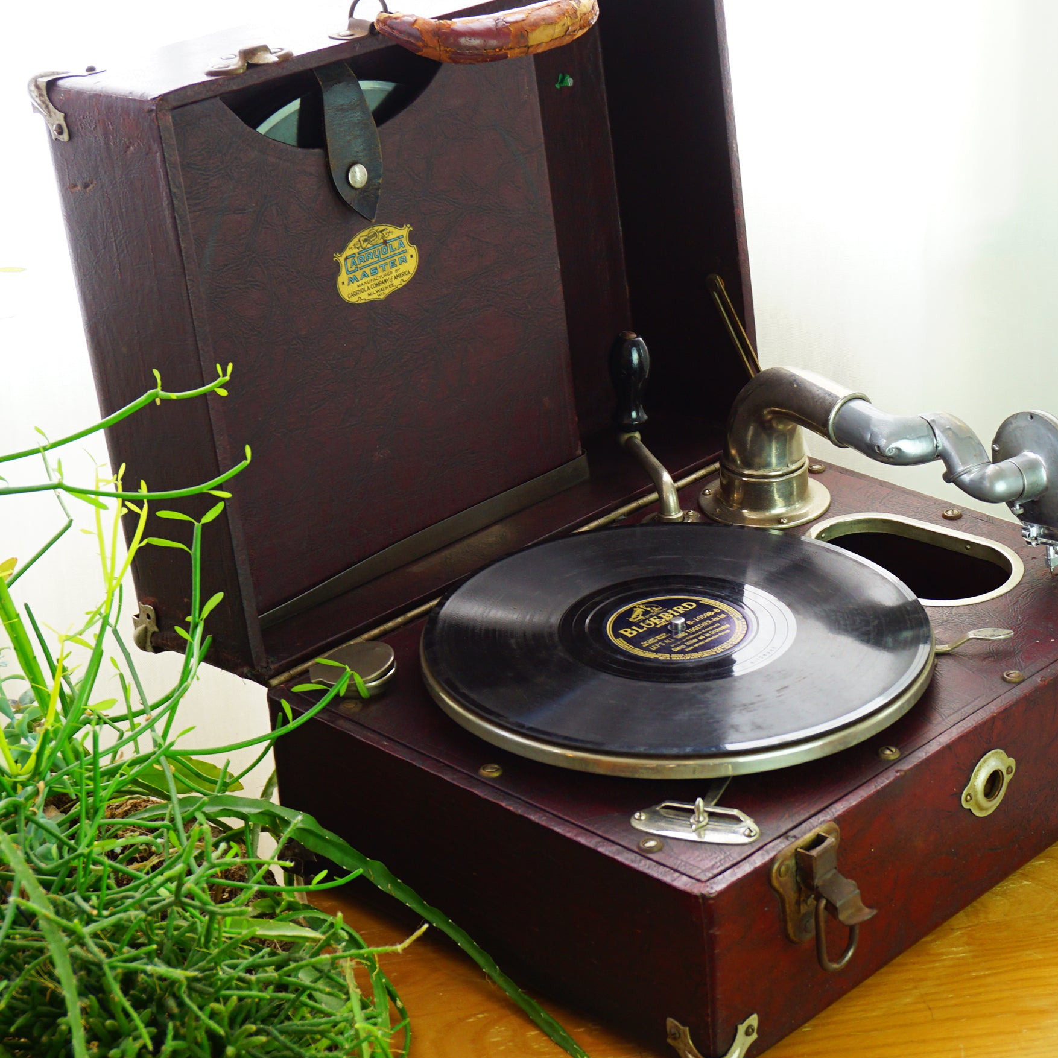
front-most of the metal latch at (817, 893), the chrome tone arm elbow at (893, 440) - the metal latch
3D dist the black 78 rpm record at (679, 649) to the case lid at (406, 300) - 248 millimetres
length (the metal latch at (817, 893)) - 60 millimetres
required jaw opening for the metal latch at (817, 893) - 32 millimetres
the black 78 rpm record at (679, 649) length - 241 millimetres
